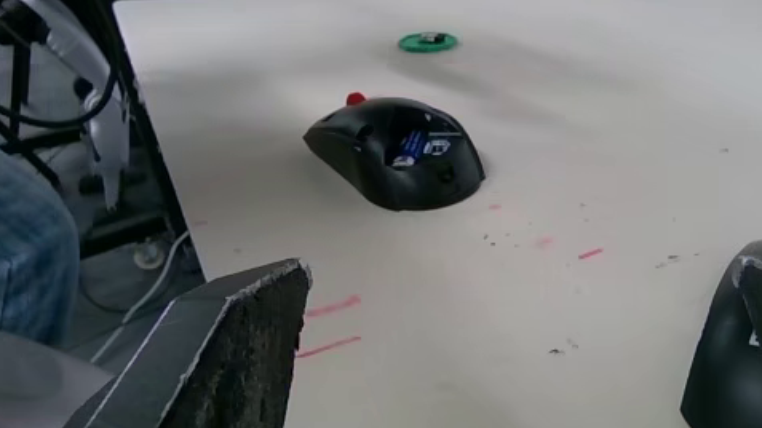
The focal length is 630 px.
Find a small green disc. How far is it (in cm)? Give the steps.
Location: (425, 42)
Endpoints: (398, 43), (457, 43)
Apparent size = 457 - 398 = 59 px
Actual size ≈ 5.0 cm
Depth = focal length × actual size / apparent size = 630 × 5.0 / 59 = 53.4 cm
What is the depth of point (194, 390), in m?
0.063
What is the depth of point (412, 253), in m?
0.258
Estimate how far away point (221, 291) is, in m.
0.077
